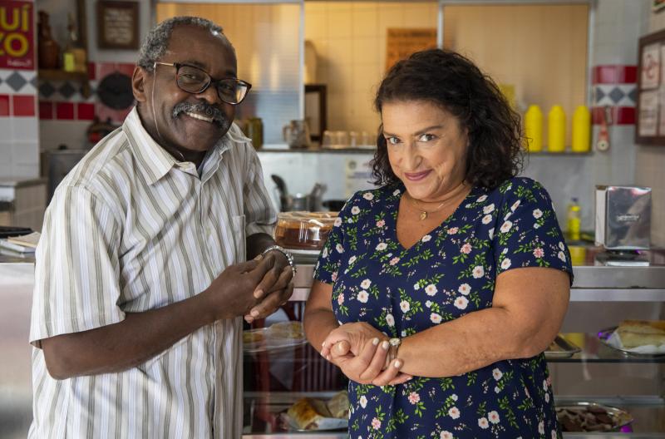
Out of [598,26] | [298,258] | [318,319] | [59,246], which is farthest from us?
[598,26]

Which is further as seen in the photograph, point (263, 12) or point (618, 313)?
point (263, 12)

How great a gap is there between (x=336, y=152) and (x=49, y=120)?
6.74 feet

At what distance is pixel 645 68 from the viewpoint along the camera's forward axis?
4887 millimetres

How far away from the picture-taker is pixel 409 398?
1639 mm

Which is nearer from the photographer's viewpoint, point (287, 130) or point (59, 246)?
point (59, 246)

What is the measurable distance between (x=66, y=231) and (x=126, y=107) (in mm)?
4168

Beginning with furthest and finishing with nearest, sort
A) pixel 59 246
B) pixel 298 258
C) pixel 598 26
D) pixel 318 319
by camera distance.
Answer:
pixel 598 26 → pixel 298 258 → pixel 318 319 → pixel 59 246

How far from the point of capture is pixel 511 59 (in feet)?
18.1

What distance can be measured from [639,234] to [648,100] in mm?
2970

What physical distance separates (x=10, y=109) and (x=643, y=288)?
421cm

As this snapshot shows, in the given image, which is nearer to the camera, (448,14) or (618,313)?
(618,313)

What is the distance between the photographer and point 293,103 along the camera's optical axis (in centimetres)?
553

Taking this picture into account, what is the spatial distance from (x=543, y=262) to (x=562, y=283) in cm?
7

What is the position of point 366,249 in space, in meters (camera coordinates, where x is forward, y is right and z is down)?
(1.76, 0.08, 0.07)

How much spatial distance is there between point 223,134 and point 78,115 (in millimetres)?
4079

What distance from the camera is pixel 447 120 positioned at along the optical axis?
1.66m

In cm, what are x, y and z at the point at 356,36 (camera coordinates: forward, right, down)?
(612, 19, -146)

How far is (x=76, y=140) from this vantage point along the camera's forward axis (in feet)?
18.1

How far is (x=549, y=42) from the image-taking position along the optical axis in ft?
18.1

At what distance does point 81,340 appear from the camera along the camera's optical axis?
150 centimetres

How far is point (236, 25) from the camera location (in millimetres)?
5453

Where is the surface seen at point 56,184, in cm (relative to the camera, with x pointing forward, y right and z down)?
(531, -191, -24)
